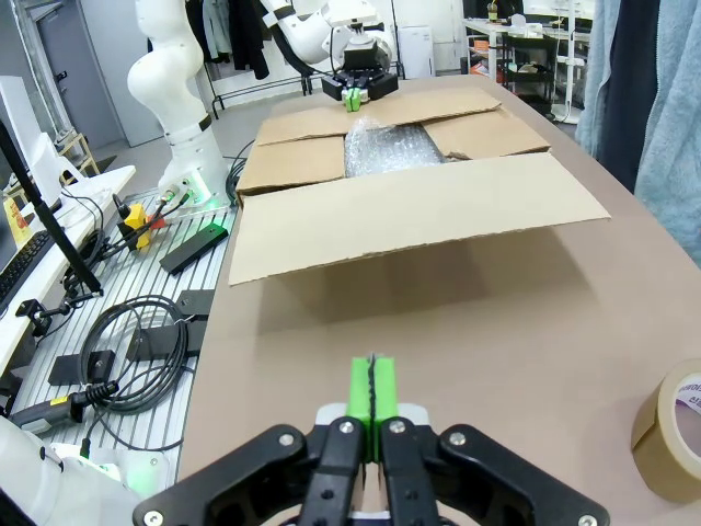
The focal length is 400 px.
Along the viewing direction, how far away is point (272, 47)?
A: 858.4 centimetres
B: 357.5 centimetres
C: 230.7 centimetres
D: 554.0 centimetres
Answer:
B
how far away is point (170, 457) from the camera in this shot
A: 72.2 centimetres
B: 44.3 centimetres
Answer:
B
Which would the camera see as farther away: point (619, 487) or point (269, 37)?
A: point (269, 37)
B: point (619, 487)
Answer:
A
